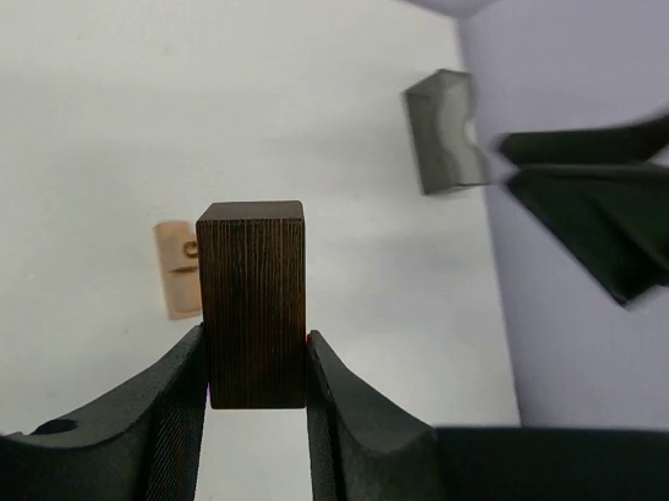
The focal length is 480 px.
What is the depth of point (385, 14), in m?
0.674
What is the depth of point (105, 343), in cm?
41.3
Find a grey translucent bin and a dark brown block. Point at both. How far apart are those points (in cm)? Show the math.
Grey translucent bin: pixel (443, 147), depth ≈ 64.6 cm
Dark brown block: pixel (251, 302), depth ≈ 13.5 cm
Offset across the image ≈ 29.8 cm
Depth offset = 64.6 − 13.5 = 51.1 cm
Straight-line distance = √(offset across the image² + depth offset²) = √(29.8² + 51.1²) = 59.2 cm
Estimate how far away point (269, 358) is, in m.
0.139
